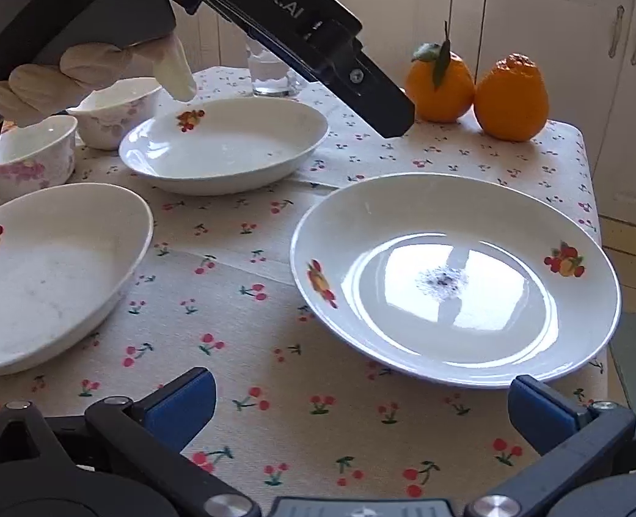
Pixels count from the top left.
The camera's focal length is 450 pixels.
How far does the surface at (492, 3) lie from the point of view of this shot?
Roughly 956 mm
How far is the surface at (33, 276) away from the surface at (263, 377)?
Roughly 182 mm
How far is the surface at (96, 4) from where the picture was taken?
Roughly 126 mm
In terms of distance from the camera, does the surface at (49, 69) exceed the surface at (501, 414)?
No
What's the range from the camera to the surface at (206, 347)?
Roughly 226 mm
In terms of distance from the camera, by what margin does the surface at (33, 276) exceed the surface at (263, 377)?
Roughly 55 mm
